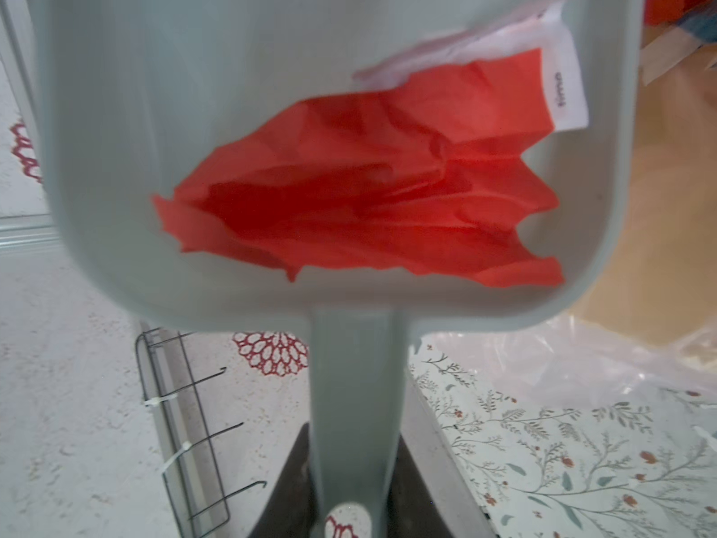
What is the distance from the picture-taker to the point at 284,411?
18.95 inches

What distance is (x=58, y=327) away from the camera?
394mm

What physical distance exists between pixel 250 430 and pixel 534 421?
392 millimetres

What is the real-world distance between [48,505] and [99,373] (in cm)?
13.5

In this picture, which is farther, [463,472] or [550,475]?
[463,472]

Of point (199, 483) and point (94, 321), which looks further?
point (94, 321)

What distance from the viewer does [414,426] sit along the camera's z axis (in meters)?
0.57

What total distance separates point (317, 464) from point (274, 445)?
44.7cm

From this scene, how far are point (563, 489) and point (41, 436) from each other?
0.63 metres

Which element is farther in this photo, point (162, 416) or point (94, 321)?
point (94, 321)

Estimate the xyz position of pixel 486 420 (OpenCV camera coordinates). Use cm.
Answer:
(18.6, 20.9, 44.8)

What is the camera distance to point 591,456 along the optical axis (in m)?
0.35

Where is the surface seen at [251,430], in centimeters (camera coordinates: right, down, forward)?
(-16.1, 22.6, 44.5)

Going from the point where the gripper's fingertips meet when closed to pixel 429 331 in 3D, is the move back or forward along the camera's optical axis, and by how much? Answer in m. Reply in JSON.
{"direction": "back", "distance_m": 0.027}

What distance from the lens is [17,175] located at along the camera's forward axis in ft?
1.23

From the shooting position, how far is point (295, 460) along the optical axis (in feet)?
0.26

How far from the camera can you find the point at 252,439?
0.44 m

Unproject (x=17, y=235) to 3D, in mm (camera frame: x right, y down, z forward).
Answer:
(-489, -46, 413)

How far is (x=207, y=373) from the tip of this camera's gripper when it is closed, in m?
0.43

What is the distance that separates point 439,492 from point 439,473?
0.088ft

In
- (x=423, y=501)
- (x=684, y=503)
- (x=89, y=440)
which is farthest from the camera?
(x=89, y=440)

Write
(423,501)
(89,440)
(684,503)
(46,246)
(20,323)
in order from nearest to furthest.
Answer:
(423,501)
(684,503)
(89,440)
(20,323)
(46,246)

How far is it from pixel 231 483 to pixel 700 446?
50.8cm

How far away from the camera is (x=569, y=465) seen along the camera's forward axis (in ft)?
1.22

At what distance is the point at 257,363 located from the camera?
1.640ft

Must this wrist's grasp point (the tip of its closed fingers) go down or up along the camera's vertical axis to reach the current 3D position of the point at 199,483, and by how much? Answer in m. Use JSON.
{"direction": "down", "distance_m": 0.196}

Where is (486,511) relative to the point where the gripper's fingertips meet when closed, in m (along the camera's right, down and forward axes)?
(0.203, 0.304, 0.384)
